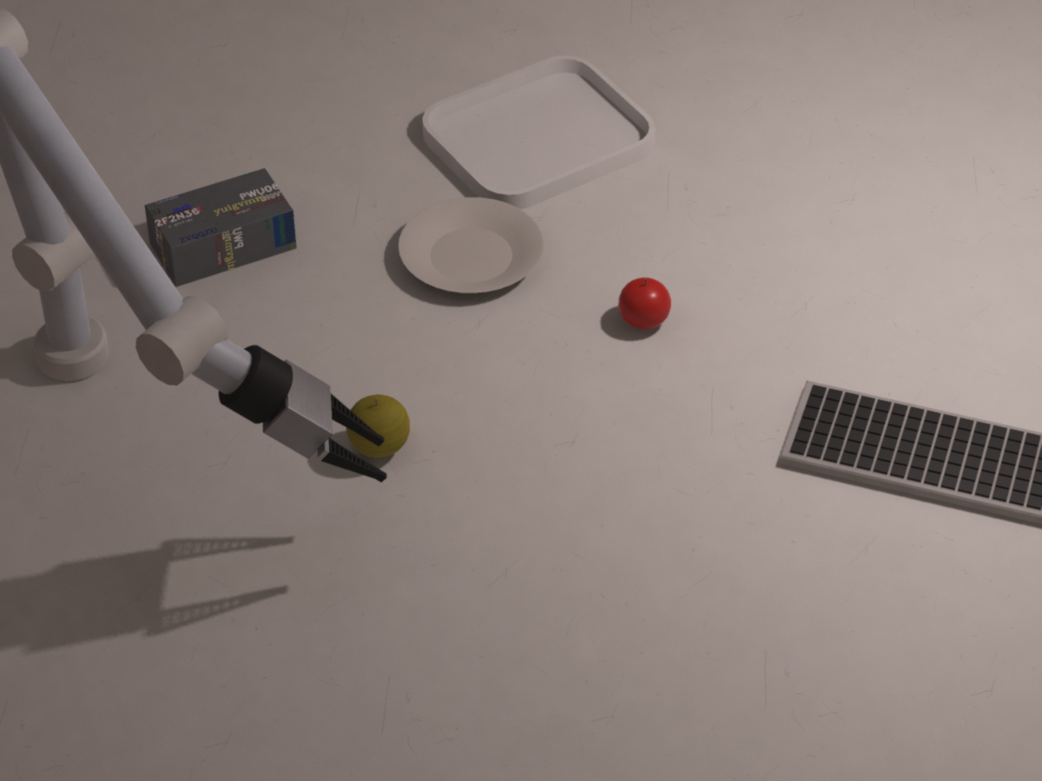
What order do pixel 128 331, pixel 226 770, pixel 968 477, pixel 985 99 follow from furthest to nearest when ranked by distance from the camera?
pixel 985 99 > pixel 128 331 > pixel 968 477 > pixel 226 770

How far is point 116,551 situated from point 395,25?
99.6 centimetres

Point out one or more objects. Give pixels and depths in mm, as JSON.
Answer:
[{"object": "plate", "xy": [471, 245], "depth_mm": 3023}, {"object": "keyboard", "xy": [917, 450], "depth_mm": 2754}]

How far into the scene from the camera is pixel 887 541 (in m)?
2.679

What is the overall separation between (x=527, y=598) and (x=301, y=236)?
25.60 inches

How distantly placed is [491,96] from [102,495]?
2.720 ft

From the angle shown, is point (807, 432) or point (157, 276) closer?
point (157, 276)

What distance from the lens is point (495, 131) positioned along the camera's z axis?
10.445 ft

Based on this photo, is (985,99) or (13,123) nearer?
(13,123)

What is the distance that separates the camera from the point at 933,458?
9.008 ft

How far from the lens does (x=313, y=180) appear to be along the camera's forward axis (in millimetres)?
3117

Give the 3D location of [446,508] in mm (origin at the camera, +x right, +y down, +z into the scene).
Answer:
(-82, 131, 2714)

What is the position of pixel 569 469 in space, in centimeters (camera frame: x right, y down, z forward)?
(5.4, 8.8, 275.7)

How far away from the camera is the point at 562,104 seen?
126.92 inches

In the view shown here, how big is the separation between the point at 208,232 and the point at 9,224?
283 mm

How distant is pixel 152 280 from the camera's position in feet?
8.188

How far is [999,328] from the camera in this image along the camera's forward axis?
9.585ft

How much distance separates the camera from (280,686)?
253.6 cm
